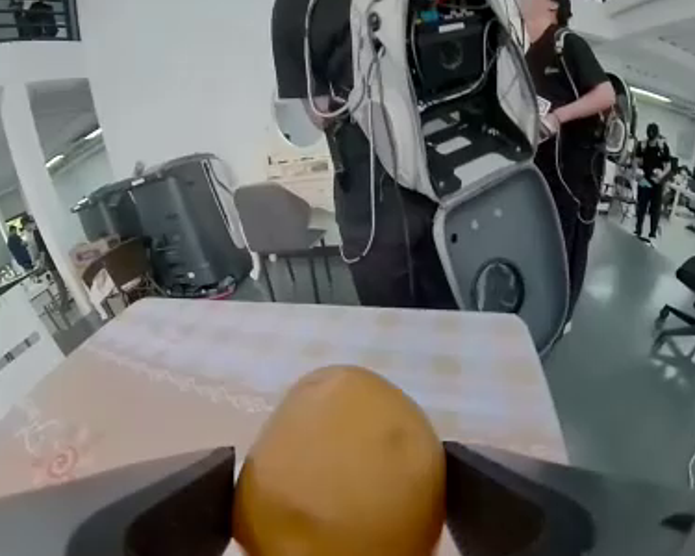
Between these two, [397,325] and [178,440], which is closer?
[178,440]

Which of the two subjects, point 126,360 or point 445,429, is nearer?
point 445,429

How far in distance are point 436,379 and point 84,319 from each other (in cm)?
343.7

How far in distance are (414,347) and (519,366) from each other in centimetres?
11.2

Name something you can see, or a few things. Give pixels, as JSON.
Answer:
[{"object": "food", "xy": [340, 492]}]

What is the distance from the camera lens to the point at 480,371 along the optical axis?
248mm

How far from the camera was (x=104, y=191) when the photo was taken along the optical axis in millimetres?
1859

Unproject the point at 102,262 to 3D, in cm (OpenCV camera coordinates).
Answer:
(-149.2, -13.7, 139.0)

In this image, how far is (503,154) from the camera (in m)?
0.53

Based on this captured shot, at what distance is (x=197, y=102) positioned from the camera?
2.04m

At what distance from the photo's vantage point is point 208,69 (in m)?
1.91

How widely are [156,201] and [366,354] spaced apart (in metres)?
2.05

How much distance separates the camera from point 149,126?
2.17m

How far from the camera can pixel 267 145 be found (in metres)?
2.15

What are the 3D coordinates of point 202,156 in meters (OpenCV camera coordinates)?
(-1.094, -0.954, 1.948)

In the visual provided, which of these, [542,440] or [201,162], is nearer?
[542,440]

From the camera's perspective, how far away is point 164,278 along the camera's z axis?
2.00 metres

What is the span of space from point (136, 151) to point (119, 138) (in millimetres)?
278
